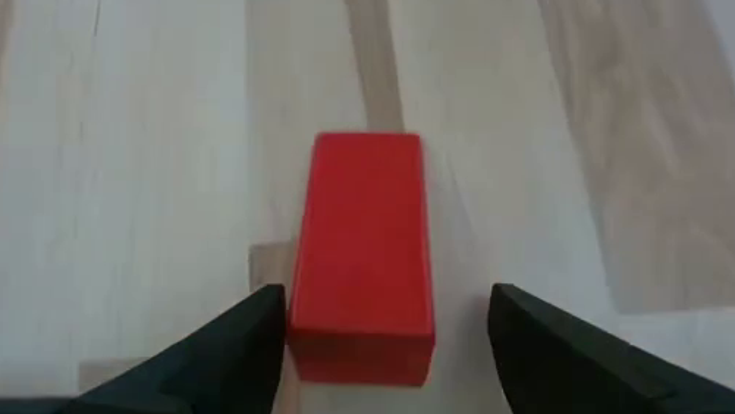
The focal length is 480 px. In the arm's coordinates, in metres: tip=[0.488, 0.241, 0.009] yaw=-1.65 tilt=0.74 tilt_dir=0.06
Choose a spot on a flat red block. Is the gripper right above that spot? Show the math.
Flat red block: pixel (361, 257)
Where the gripper would land: (389, 306)
Gap right in the image ≈ -0.005 m
Gap up in the image ≈ 0.007 m
Image right, in the arm's axes = (cos(yaw), sin(yaw)) = (cos(-1.65), sin(-1.65)) = (-0.079, -0.997)
Image up, in the arm's axes = (-sin(yaw), cos(yaw)) = (0.997, -0.079)
Move = gap right × image right + gap up × image up = -0.005 × (-0.079, -0.997) + 0.007 × (0.997, -0.079) = (0.007, 0.004) m
Target = tip + move = (0.488, 0.241) + (0.007, 0.004) = (0.495, 0.245) m
Length of the move = √(0.007² + 0.004²) = 0.008 m
Lined up (within 0.02 m)? 0.008 < 0.02, so yes
